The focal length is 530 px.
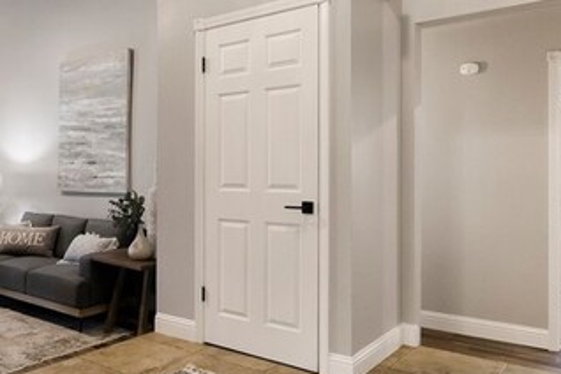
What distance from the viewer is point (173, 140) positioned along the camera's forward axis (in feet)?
12.5

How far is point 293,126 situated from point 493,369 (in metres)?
1.93

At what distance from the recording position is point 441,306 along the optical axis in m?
4.44

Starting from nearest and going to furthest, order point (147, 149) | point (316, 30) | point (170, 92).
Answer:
1. point (316, 30)
2. point (170, 92)
3. point (147, 149)

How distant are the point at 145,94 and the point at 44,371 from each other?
314 centimetres

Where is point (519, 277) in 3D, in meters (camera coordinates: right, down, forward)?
(1.69, 0.65, 4.19)

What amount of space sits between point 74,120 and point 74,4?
140 centimetres

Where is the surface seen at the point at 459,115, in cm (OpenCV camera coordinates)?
(134, -55, 436)

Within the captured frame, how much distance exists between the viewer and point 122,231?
182 inches

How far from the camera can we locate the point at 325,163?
318cm

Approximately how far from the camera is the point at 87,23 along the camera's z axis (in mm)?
5891

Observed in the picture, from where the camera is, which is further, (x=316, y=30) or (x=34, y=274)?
(x=34, y=274)

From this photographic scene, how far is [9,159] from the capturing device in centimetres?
675

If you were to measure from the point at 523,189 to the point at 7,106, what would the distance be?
6143 mm

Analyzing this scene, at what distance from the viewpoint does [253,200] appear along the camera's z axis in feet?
11.3

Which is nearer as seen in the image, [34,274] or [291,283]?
[291,283]

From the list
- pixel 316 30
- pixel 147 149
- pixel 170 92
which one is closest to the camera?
pixel 316 30

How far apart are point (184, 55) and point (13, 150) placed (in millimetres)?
4187

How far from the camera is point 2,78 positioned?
22.5 feet

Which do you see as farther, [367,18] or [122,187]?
[122,187]

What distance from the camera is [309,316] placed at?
3.25 meters

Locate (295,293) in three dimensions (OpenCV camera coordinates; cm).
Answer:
(7, 65, 330)

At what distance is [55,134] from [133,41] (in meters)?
1.67
